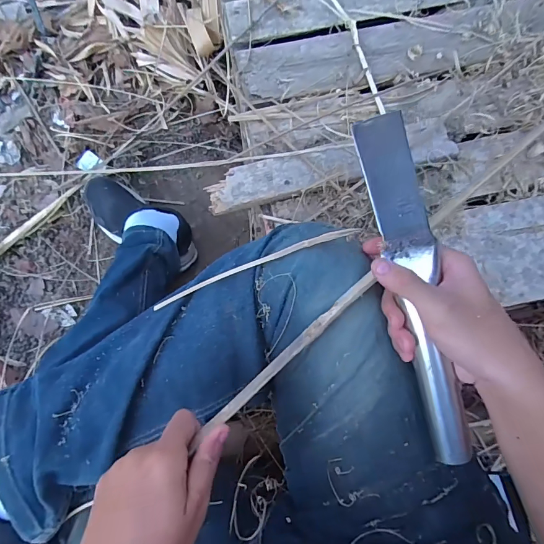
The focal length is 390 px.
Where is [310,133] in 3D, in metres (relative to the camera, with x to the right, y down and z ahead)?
(0.049, -0.177, 0.492)

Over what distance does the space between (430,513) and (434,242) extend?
236 mm

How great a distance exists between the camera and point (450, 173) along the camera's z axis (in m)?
0.470

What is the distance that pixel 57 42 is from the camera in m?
0.903

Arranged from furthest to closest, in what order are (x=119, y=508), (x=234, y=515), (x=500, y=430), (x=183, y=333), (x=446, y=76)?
(x=446, y=76) > (x=234, y=515) > (x=183, y=333) > (x=500, y=430) > (x=119, y=508)

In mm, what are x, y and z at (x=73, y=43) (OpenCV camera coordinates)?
(-463, -534, 900)

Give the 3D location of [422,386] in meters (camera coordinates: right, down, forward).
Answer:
(0.119, 0.091, 0.306)

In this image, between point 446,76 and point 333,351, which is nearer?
point 333,351

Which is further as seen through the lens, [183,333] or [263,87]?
[263,87]

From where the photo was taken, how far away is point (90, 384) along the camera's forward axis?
0.391 meters

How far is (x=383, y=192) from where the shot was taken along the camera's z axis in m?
0.282

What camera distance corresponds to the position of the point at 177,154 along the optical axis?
2.881ft

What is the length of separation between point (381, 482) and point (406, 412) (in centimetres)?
6.7

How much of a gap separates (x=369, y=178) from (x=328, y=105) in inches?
10.64

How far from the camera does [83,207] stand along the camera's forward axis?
2.719 feet

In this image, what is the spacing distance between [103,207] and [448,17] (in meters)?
0.665

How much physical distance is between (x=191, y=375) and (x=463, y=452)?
0.771 ft

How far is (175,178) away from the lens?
87.3 centimetres

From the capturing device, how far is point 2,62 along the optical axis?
87.7cm

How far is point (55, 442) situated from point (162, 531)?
19.2 centimetres

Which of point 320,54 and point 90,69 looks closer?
point 320,54

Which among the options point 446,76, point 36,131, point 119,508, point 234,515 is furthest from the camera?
point 36,131

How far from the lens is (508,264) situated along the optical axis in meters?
0.441
